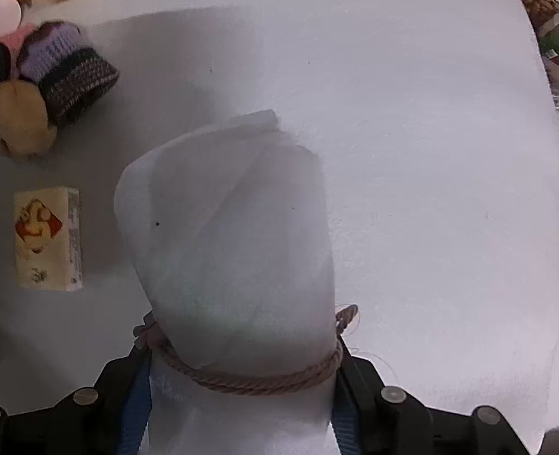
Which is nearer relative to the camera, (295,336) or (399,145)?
(295,336)

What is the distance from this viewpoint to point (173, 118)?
21.4cm

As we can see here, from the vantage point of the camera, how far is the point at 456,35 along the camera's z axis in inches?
8.21

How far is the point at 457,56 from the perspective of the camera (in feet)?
0.685

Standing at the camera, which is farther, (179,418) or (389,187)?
(389,187)

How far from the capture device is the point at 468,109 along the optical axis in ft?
0.683

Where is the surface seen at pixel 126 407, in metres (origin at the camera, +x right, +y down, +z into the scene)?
(-0.037, 0.045, 0.071)

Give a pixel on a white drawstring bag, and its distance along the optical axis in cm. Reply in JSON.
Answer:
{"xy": [230, 220], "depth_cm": 8.1}

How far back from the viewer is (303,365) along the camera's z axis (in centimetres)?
8.7

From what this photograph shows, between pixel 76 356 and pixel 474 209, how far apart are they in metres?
0.309

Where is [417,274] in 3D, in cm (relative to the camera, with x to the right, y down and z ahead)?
(9.0, 2.9, 20.9)

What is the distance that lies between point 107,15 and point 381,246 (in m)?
0.275

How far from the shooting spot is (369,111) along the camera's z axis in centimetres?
21.1

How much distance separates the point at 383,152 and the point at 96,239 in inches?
7.98

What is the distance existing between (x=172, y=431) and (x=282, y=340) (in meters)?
0.047

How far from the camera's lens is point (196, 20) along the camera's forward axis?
0.214 metres

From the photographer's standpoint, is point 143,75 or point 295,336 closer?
point 295,336

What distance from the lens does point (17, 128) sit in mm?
162
